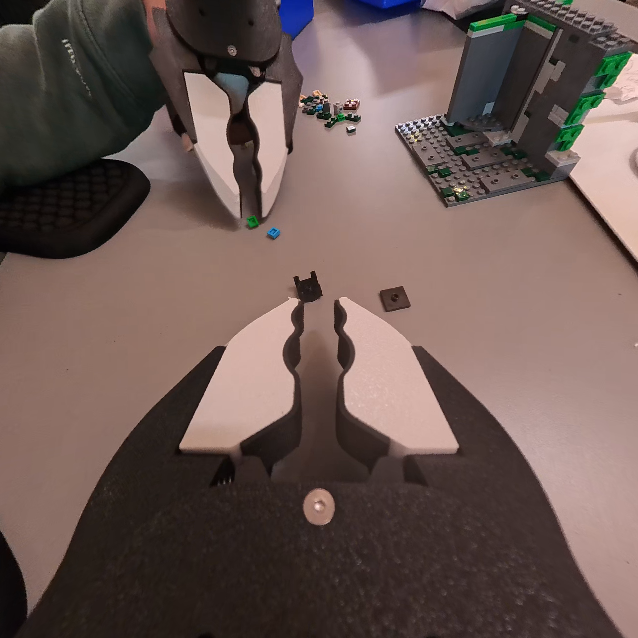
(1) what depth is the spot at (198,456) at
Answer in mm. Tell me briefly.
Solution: From the viewpoint of this photo, the spot at (198,456) is 62mm away.
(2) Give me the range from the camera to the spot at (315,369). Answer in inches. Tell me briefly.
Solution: Seen from the camera, the spot at (315,369) lies at a depth of 6.5in.
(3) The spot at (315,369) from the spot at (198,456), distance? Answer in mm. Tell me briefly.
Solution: The 3D distance between the spot at (315,369) and the spot at (198,456) comes to 106mm.
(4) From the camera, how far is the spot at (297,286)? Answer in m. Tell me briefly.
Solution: The spot at (297,286) appears at a camera distance of 0.185m.
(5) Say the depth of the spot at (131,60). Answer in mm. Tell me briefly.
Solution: From the viewpoint of this photo, the spot at (131,60) is 223mm away.
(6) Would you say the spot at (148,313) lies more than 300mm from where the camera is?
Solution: Nope.
